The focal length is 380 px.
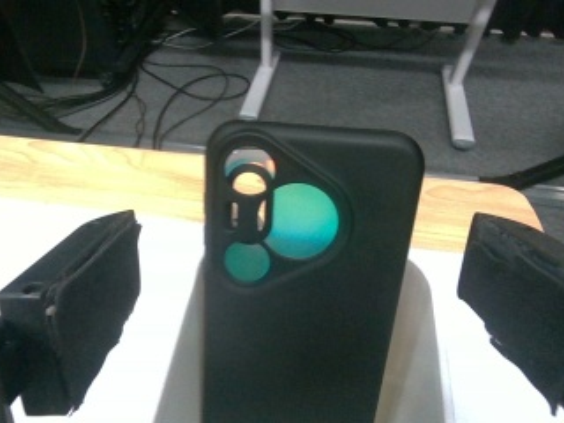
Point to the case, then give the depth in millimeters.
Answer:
[311, 291], 146 millimeters

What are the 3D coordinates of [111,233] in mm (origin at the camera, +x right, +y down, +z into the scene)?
(-37, 5, 81)

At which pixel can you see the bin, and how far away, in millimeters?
(425,339), 153 millimeters

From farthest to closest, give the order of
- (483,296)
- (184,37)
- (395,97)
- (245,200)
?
(184,37), (395,97), (245,200), (483,296)

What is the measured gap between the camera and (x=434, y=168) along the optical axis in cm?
129.1

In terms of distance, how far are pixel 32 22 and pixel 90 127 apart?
38.4 cm

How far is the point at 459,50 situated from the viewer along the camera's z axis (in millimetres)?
1765

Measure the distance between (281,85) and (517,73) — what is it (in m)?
0.999

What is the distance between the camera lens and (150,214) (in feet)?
1.049

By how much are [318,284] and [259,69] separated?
5.082 feet

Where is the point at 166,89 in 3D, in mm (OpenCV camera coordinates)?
(-472, -500, 1535)

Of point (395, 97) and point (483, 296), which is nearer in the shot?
point (483, 296)

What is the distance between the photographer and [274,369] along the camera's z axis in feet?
0.507

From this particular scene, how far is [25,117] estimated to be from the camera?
1.278m

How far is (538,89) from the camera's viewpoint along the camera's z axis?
1.587m

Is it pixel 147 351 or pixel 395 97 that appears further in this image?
pixel 395 97

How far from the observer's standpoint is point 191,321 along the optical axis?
0.148m

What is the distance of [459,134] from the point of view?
1335mm

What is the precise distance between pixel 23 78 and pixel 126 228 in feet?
5.100
